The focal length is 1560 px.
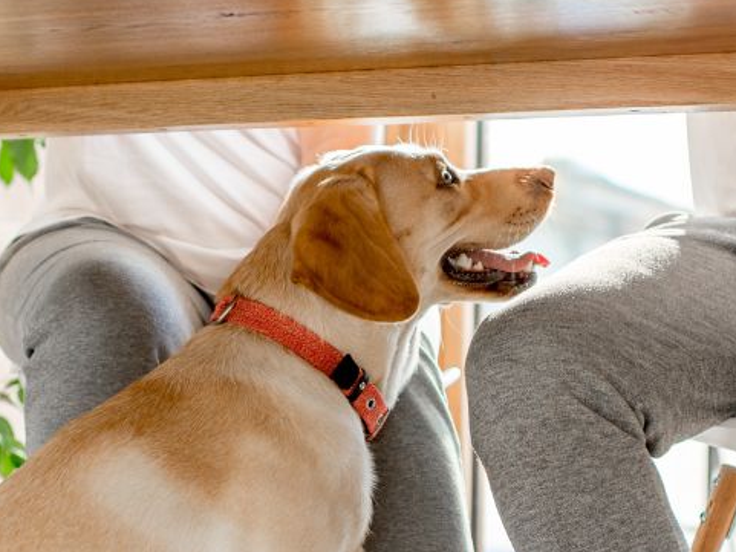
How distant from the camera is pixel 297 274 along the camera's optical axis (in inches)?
59.8

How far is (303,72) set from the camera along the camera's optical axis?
160 centimetres

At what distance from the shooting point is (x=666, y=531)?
4.50ft

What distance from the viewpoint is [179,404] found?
4.91ft

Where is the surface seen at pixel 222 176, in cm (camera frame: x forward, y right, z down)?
(210, -20, -13)

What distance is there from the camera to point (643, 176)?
9.87 feet

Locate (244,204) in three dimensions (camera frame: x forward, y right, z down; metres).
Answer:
(2.10, -0.17, -0.10)

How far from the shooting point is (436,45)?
1450mm

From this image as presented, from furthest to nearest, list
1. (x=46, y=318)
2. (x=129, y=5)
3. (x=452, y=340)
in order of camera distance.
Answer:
1. (x=452, y=340)
2. (x=46, y=318)
3. (x=129, y=5)

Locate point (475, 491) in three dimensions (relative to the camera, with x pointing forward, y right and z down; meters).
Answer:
(3.01, 0.21, 0.42)

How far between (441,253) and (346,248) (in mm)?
272

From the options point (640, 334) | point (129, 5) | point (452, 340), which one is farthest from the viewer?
point (452, 340)

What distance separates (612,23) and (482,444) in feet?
1.33

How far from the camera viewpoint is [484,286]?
69.2 inches

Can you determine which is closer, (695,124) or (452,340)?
(695,124)

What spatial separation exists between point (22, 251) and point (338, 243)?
23.8 inches

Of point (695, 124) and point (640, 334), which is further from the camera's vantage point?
point (695, 124)

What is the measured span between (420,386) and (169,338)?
0.31m

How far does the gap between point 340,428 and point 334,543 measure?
121 mm

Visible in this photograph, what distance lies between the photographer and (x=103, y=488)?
4.67 ft

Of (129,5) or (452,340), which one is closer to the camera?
(129,5)

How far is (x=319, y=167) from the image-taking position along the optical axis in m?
1.77

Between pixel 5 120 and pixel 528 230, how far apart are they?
1.99 feet
